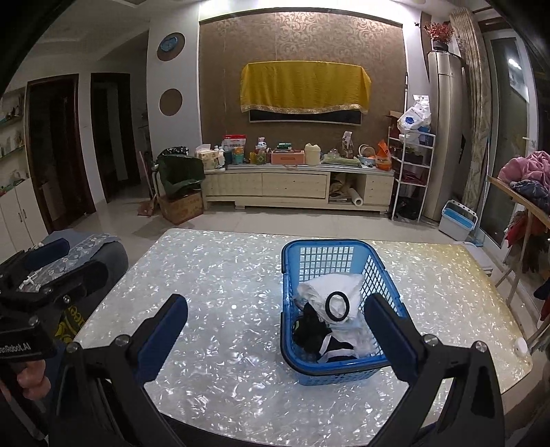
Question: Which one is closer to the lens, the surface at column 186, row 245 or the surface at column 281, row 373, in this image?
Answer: the surface at column 281, row 373

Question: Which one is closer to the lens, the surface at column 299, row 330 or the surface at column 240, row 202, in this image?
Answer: the surface at column 299, row 330

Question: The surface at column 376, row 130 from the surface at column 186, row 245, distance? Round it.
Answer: 1.9 m

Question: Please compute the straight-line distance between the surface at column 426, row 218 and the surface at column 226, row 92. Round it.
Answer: 2.3 m

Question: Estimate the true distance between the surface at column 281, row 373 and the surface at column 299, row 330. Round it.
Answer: 0.1 m

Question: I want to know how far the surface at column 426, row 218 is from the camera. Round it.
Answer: 1.6 m

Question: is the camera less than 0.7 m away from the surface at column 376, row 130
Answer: nope

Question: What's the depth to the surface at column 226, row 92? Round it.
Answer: 1.7 m

